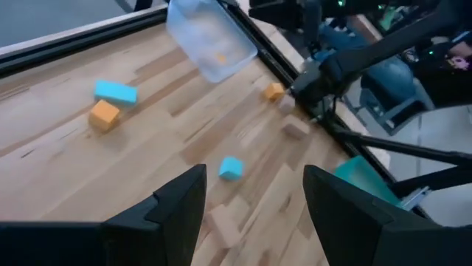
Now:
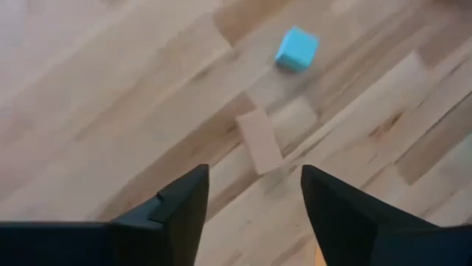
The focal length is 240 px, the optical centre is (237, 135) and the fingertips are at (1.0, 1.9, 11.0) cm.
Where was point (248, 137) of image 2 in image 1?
[217, 222]
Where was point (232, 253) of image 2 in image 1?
out of view
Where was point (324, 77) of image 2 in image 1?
[246, 181]
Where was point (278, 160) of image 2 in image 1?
[238, 234]
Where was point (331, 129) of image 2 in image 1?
[258, 212]
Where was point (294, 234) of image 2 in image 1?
out of view
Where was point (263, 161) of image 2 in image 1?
[230, 236]
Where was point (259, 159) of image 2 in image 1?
[227, 236]
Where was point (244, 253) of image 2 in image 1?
out of view
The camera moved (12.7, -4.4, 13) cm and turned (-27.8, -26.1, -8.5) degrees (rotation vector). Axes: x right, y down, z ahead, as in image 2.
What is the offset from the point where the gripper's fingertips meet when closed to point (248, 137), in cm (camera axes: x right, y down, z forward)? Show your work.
Match in image 1: (217, 222)
Lens distortion: small
With the camera's turn undone = (217, 222) rotated by (27.8, 26.1, 8.5) degrees = (326, 106)
Parallax in x = 326 - 248 = 78 px
Pixels from centre = 326 - 237 = 89 px
Depth = (focal length * move right - pixels from centre * move ahead) / parallax = (240 * 12.7 - 89 * 13) / 78 = (3048 - 1157) / 78 = 1891 / 78 = 24.2 cm
Right of the camera = (x - centre x) * depth / focal length = (248 - 237) * 24.2 / 240 = 1.1 cm
Down from the camera = (y - centre y) * depth / focal length = (137 - 135) * 24.2 / 240 = 0.2 cm
From the fingertips = (right, down, depth) - fingertips = (1.1, 0.2, 24.2) - (1.0, 1.9, 11.0) = (0.1, -1.7, 13.2) cm
Is that point where the fingertips would close? no
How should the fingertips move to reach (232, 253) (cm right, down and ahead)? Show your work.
Match in image 1: out of view, so can't triangulate
Depth ≈ 27.2 cm
Right of the camera = (x - centre x) * depth / focal length = (232 - 237) * 27.2 / 240 = -0.6 cm
Down from the camera = (y - centre y) * depth / focal length = (253 - 135) * 27.2 / 240 = 13.4 cm
From the fingertips = (right, down, depth) - fingertips = (-0.6, 13.4, 27.2) - (1.0, 1.9, 11.0) = (-1.6, 11.5, 16.2) cm
Is that point where the fingertips would close? no
